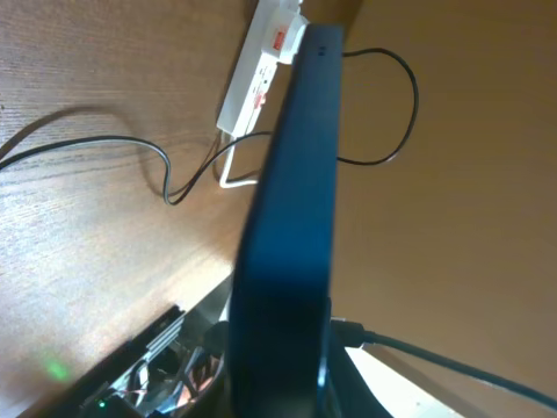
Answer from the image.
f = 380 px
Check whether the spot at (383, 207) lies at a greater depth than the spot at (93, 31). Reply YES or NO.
YES

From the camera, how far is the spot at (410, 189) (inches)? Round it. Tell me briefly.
30 inches or so.

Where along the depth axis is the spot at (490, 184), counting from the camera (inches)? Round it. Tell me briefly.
About 27 inches.

